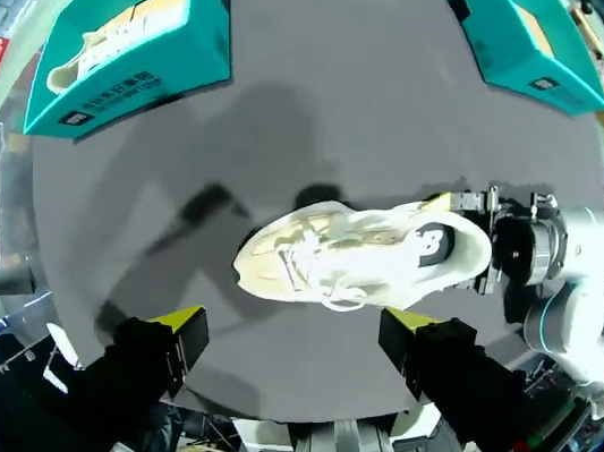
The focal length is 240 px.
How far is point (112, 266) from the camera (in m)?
0.329
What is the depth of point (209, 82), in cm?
27.1
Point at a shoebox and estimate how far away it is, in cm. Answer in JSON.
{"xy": [178, 54], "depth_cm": 18.6}
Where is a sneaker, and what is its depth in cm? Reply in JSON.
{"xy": [331, 254], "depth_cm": 22.4}
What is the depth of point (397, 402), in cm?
35.0
